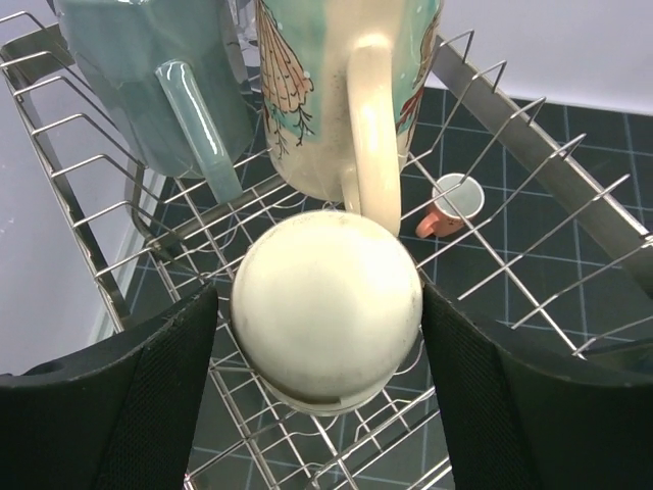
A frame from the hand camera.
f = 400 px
**Question:** In this photo, is the gripper on the left or the right side of the handle located at (176, 77)?
a. left
b. right
**Answer:** b

**Question:** How should the handle located at (176, 77) be displaced, using the camera's left/right, up/down and forward/back directions, so that it sits where the pink mug located at (443, 222) is?
a. right by 22.2 centimetres, down by 4.2 centimetres, forward by 35.9 centimetres
b. right by 22.2 centimetres, up by 4.2 centimetres, forward by 35.9 centimetres
c. left by 22.2 centimetres, up by 4.2 centimetres, forward by 35.9 centimetres
d. left by 22.2 centimetres, down by 4.2 centimetres, forward by 35.9 centimetres
**Answer:** a

